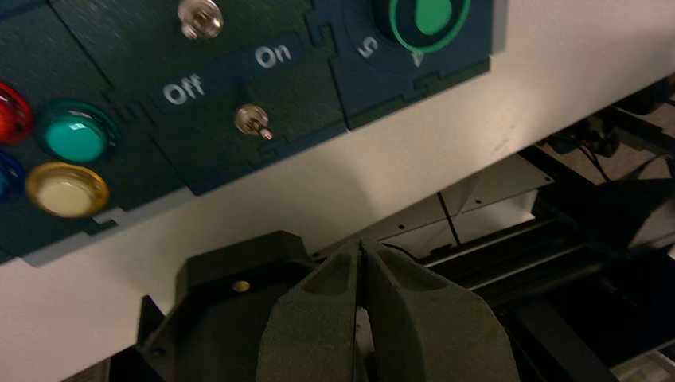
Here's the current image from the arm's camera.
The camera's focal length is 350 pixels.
Q1. Find the bottom switch. Give the pixel, then the depth in cm.
A1. [251, 121], 18.6 cm

Q2. does point [142, 67] exceed 26 cm in distance from the camera
Answer yes or no.
A2. No.

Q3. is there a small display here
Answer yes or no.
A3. No.

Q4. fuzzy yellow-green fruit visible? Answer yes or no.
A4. No.

